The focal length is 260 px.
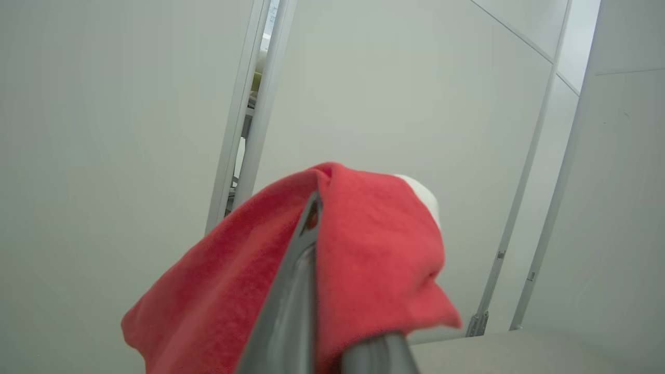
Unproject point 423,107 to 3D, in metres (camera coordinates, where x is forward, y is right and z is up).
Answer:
(0.745, 0.272, 0.227)

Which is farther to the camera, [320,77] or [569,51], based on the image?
[569,51]

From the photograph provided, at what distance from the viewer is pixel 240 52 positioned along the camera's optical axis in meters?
0.50

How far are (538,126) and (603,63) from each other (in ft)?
0.90

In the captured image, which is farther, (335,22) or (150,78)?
(335,22)

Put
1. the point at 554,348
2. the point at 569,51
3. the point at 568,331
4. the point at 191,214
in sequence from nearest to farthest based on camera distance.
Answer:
the point at 191,214 → the point at 554,348 → the point at 568,331 → the point at 569,51

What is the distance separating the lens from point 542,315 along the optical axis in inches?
33.48

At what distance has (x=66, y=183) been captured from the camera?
0.42 meters

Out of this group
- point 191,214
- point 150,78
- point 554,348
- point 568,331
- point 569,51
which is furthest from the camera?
point 569,51

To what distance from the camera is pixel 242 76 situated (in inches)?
20.22

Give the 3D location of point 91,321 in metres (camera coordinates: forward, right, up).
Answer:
(0.477, -0.473, -0.272)

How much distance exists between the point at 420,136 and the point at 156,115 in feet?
2.19

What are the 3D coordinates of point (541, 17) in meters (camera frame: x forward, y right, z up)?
(0.878, 0.766, 0.607)

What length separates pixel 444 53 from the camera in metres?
0.73

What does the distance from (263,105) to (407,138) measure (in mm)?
426

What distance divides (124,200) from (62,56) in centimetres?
25.2

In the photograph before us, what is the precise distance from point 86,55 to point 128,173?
20.4 centimetres

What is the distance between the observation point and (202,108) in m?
0.49

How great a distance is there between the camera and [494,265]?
1.00 meters

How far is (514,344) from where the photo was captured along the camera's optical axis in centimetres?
57.3

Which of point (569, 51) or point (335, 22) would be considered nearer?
point (335, 22)

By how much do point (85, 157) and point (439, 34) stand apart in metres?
0.87

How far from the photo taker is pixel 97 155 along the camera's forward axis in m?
0.43
